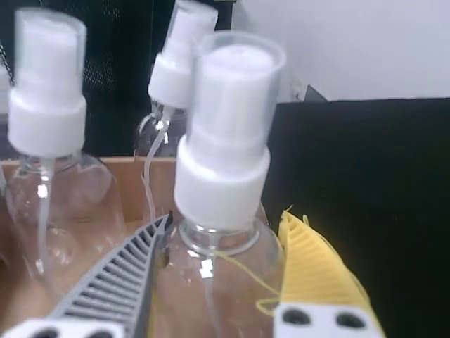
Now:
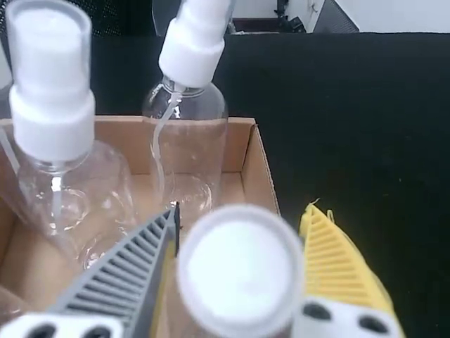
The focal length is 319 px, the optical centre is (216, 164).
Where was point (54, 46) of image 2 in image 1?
[55, 40]
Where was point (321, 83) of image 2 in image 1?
[308, 142]
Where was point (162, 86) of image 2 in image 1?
[152, 116]
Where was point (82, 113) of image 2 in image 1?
[74, 110]
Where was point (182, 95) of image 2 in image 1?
[171, 117]
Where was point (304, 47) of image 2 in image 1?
[290, 114]
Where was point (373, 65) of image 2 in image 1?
[355, 127]
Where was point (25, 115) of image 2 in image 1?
[24, 105]
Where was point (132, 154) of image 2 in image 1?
[124, 197]
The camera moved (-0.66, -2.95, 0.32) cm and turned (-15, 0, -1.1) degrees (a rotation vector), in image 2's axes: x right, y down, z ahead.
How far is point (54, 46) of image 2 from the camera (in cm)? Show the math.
Match in image 1: (55, 40)
Lens distortion: small
With the camera's turn undone = (55, 40) rotated by (15, 0, 1.1) degrees = (33, -74)
Shift in y = -74 - 46 = -120 px
Pixels from centre = -74 - 164 = -238 px
Depth = (focal length * move down - pixels from centre * move ahead) / shift = (319 * (-2.95) - (-238) * 0.32) / (-120) = (-941.05 - (-76.16)) / (-120) = -864.89 / (-120) = 7.2 cm
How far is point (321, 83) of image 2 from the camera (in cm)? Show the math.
Match in image 1: (308, 142)
Lens distortion: small
With the camera's turn undone = (308, 142) rotated by (15, 0, 1.1) degrees = (314, 56)
Shift in y = 56 - 83 = -27 px
Pixels from centre = 56 - 164 = -108 px
Depth = (focal length * move down - pixels from centre * move ahead) / shift = (319 * (-2.95) - (-108) * 0.32) / (-27) = (-941.05 - (-34.56)) / (-27) = -906.49 / (-27) = 33.6 cm
